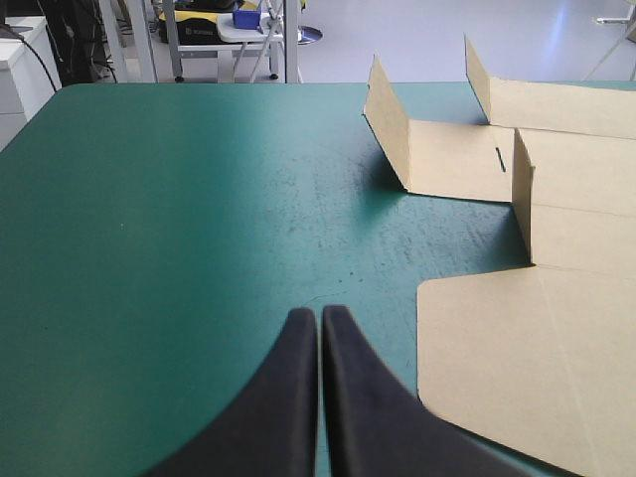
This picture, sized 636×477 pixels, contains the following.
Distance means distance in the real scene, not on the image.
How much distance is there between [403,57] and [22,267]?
2.770 m

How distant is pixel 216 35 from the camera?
254.6 cm

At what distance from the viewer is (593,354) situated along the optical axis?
34.3 cm

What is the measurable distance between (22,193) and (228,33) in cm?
196.1

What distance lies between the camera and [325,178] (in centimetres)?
52.8

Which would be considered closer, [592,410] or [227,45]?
[592,410]

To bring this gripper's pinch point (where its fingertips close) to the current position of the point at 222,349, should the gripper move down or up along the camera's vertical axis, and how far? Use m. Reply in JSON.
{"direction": "down", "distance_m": 0.063}

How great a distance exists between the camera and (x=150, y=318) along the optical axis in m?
0.364

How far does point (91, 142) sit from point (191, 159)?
12.8 cm

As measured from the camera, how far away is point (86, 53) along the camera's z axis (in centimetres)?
207.4

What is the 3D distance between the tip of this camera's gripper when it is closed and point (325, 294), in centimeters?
26.8

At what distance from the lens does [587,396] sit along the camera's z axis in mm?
317

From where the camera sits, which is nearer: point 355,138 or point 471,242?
point 471,242

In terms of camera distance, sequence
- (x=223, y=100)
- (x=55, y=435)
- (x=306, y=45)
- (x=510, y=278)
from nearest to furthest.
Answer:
(x=55, y=435)
(x=510, y=278)
(x=223, y=100)
(x=306, y=45)

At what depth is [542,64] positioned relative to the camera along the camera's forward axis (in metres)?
2.843

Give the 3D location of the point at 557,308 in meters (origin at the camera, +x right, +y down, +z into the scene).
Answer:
(0.186, 0.072, 0.378)

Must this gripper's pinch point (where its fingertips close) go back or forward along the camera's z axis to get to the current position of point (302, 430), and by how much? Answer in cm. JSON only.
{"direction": "back", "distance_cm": 5.0}

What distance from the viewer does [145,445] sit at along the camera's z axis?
0.941 ft

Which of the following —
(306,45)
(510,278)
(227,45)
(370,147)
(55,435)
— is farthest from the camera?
(306,45)

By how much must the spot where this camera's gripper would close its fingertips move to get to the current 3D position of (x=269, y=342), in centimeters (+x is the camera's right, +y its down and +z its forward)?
(-3.3, 5.9, 22.7)

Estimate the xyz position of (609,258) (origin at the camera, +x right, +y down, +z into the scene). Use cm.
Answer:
(25.3, 3.9, 42.6)

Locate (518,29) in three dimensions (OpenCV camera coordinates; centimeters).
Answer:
(138.0, -125.2, 335.6)

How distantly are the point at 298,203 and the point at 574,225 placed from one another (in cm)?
26.2

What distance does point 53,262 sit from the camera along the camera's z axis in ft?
1.353

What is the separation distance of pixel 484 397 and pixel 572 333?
9.5cm

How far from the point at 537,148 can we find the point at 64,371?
1.757ft
